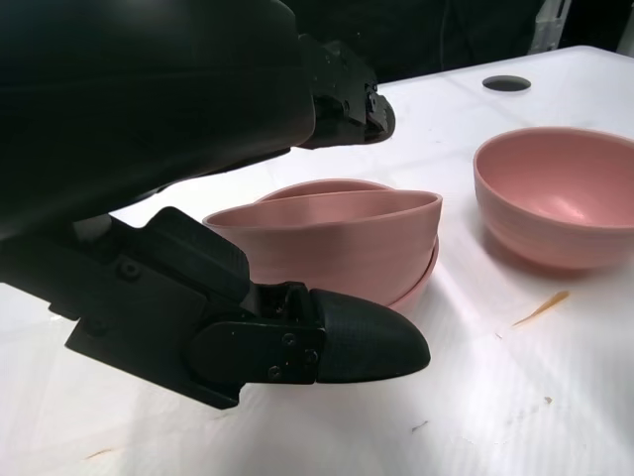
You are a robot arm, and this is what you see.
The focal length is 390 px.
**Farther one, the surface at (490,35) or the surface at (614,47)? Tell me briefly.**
The farther one is the surface at (614,47).

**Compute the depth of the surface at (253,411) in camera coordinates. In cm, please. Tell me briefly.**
I'd estimate 20.2 centimetres.

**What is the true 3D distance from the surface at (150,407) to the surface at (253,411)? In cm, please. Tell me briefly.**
Around 5.7 centimetres.

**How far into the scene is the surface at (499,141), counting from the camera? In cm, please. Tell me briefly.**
Close to 28.6 centimetres.

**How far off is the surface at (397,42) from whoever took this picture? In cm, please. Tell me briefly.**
Estimated at 86.8 centimetres.

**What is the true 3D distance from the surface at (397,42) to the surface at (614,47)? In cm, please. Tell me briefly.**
It comes to 76.7 centimetres.

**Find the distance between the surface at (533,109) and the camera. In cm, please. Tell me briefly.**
That's 44.8 centimetres.

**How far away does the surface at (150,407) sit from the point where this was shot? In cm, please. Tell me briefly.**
I'd say 20.9 centimetres.

